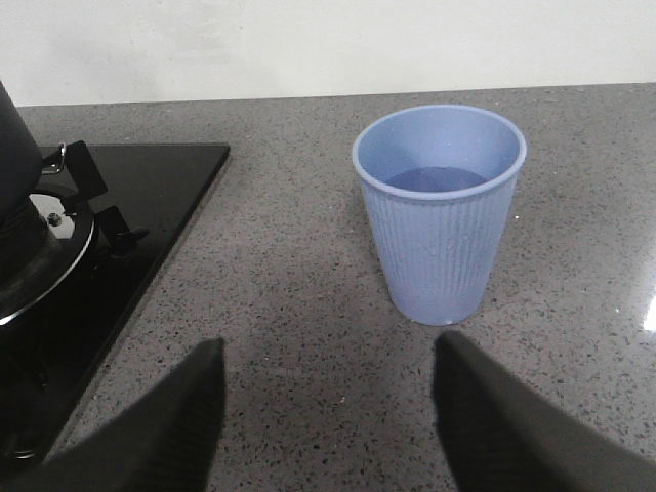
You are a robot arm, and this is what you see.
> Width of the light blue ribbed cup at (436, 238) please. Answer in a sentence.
The breadth of the light blue ribbed cup at (436, 238) is about 7.4 cm.
